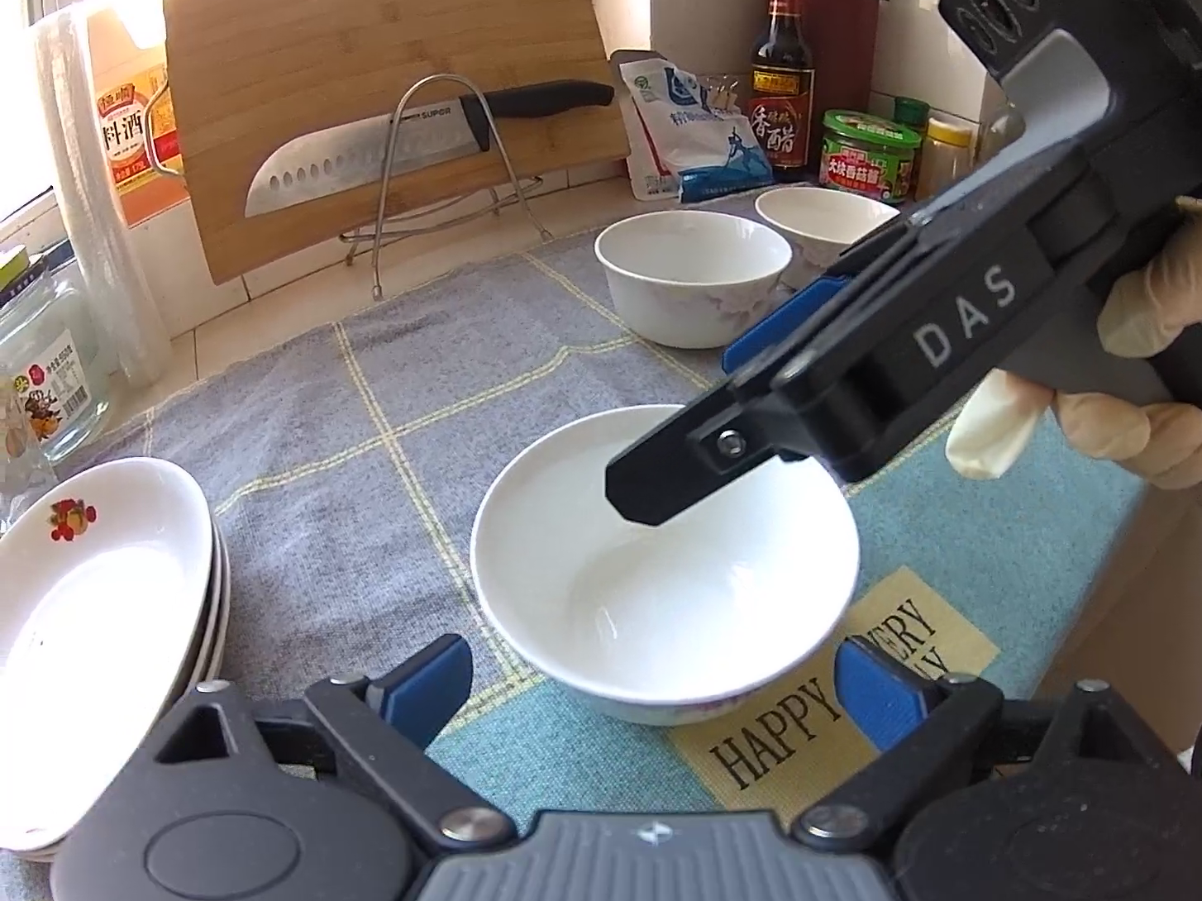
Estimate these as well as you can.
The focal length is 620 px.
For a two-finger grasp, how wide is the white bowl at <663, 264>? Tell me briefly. My estimate is 8.7 centimetres.
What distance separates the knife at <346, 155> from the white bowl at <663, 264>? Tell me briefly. Just about 24.0 centimetres.
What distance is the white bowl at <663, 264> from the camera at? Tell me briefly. Its depth is about 36.4 centimetres.
